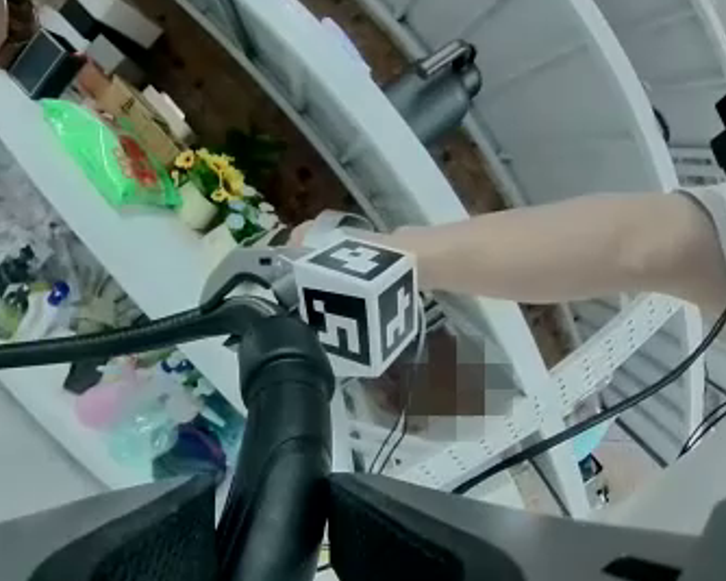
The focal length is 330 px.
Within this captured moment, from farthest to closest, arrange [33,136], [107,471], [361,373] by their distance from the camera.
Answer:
1. [107,471]
2. [33,136]
3. [361,373]

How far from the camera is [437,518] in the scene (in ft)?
0.215

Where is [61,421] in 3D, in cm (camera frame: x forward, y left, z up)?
(47.0, 62.2, -27.8)

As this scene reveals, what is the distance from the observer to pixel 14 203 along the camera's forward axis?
1.908ft

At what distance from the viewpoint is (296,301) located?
22.8 centimetres

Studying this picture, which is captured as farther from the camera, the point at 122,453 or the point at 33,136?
the point at 122,453

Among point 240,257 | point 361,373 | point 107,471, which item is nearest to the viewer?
point 361,373

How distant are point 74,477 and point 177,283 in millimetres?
613

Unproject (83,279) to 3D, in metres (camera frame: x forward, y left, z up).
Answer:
(0.732, 0.800, 0.047)

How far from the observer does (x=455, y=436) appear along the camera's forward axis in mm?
592

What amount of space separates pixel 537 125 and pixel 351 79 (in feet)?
2.006

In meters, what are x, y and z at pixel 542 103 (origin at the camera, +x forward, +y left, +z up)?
(0.717, -0.436, 0.431)

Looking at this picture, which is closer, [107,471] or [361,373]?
[361,373]

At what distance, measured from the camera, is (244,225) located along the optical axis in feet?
2.047

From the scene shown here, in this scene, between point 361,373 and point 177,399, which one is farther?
point 177,399

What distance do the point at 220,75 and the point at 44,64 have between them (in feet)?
2.026

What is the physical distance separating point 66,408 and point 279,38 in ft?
2.644

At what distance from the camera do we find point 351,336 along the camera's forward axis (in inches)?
8.18

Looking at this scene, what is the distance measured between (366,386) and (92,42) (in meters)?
1.407

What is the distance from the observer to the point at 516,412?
582 mm

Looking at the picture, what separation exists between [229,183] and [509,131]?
0.782 metres

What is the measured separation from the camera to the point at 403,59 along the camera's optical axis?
0.985 metres

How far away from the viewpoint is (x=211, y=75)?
886mm
